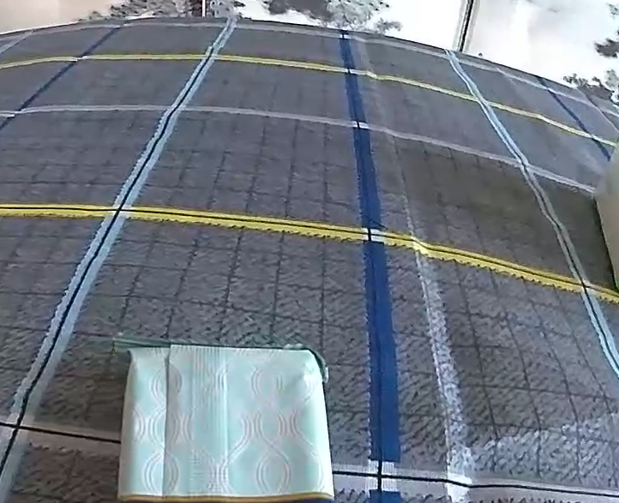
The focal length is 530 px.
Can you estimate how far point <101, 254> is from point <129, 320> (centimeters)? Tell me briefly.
The distance from point <129, 320> to point <101, 254> is 3.9cm.
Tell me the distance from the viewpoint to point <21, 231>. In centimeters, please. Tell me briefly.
Point <21, 231> is at a depth of 19.5cm.
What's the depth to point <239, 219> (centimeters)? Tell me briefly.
The camera sees point <239, 219> at a depth of 21.3cm.
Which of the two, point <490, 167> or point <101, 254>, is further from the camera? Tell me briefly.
Between point <490, 167> and point <101, 254>, the object deeper in the scene is point <490, 167>.
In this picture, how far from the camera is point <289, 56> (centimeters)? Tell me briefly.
The estimated depth of point <289, 56> from the camera is 39.8cm.
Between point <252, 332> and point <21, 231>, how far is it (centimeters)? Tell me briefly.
From point <21, 231> to point <252, 332> it is 11.0cm.
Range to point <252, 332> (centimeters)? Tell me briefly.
Point <252, 332> appears at a camera distance of 16.6cm.
